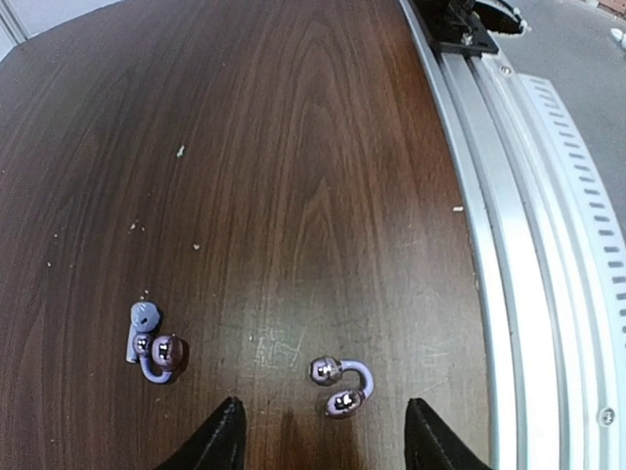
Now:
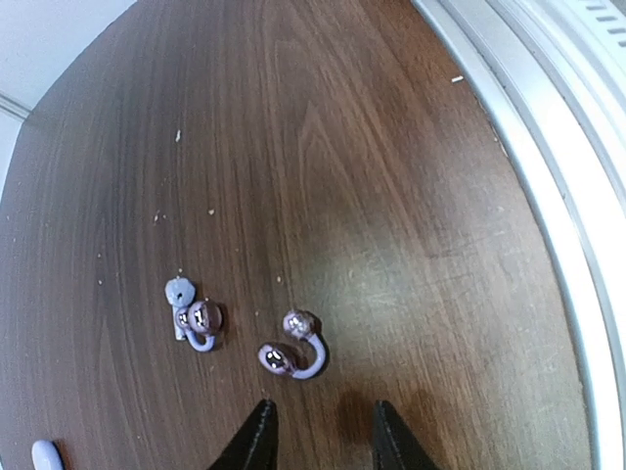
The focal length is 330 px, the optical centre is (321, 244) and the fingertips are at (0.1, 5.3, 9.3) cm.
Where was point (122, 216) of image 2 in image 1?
[95, 206]
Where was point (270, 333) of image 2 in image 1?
[230, 385]
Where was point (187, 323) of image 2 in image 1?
[147, 351]
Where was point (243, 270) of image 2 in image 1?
[215, 317]
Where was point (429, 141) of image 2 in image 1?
[420, 258]
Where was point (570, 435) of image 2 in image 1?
out of view
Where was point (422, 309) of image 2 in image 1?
[375, 401]
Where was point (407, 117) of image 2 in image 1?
[407, 229]
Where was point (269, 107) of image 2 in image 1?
[283, 166]
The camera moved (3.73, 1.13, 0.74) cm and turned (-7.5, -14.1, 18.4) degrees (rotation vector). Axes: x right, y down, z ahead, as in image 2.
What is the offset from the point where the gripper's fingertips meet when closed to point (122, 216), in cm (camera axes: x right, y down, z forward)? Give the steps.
Match in image 1: (95, 206)
Lens distortion: too large to triangulate
Estimated depth ≈ 21.6 cm
Right of the camera ≈ -14.9 cm
Down from the camera ≈ -2.1 cm
From the fingertips = (right, down, depth) - fingertips = (-14.9, -2.1, 21.6) - (0.1, 5.3, 9.3) = (-15.0, -7.4, 12.3) cm
Would the fingertips close on that exact spot? no
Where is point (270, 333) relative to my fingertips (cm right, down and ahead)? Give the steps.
Match in image 1: (230, 385)
Lens distortion: large, but it mostly cancels out here
Without the rotation = (230, 385) rotated by (7.5, 14.1, -18.4) degrees = (353, 342)
Disparity in x = 353 - 270 = 83 px
Pixels from centre = 353 - 321 = 32 px
Depth = (focal length × move right - pixels from centre × move ahead) / disparity = (330 × 3.73 - 32 × 0.74) / 83 = (1230.9 - 23.68) / 83 = 1207.22 / 83 = 14.5 cm
Right of the camera = (x - centre x) × depth / focal length = (270 - 321) × 14.5 / 330 = -2.2 cm
Down from the camera = (y - centre y) × depth / focal length = (333 - 244) × 14.5 / 330 = 3.9 cm
From the fingertips = (right, down, depth) - fingertips = (-2.2, 3.9, 14.5) - (0.1, 5.3, 9.3) = (-2.3, -1.4, 5.2) cm
Would the fingertips close on that exact spot? no
